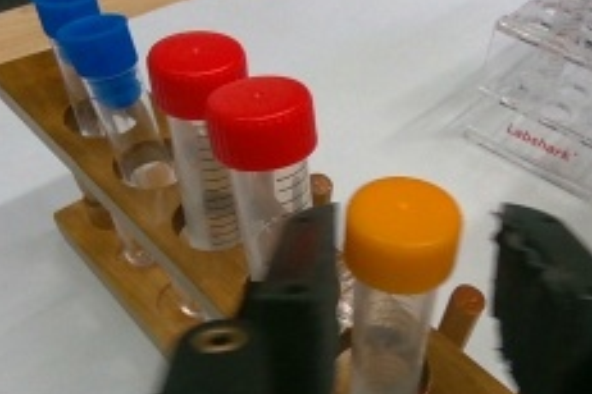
Measured across, the orange cap comes to 1.6 cm.
